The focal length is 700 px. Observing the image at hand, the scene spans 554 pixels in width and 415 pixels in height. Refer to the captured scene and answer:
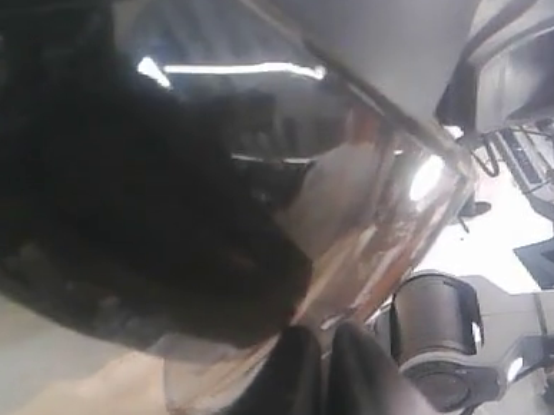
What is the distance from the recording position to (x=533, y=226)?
1.395 m

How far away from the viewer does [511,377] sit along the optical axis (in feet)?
1.658

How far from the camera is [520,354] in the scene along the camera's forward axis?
50.6cm

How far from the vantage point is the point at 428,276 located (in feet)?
1.803

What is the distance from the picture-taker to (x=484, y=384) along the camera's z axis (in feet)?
1.624

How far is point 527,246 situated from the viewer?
1397 mm
